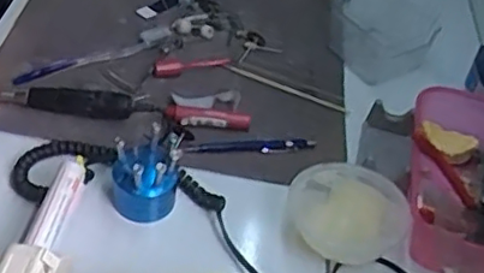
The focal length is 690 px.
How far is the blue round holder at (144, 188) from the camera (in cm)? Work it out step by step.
Edges: (144, 144), (144, 223)
Real span: about 7.1 cm
Span in the image = 223 - 144 = 79 px
Distance = focal length * real span / span in the image = 690 * 7.1 / 79 = 62.0 cm
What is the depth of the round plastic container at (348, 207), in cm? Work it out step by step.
Edges: (288, 214), (410, 214)
Real span: about 10.9 cm
Span in the image = 410 - 288 = 122 px
Distance = focal length * real span / span in the image = 690 * 10.9 / 122 = 61.6 cm
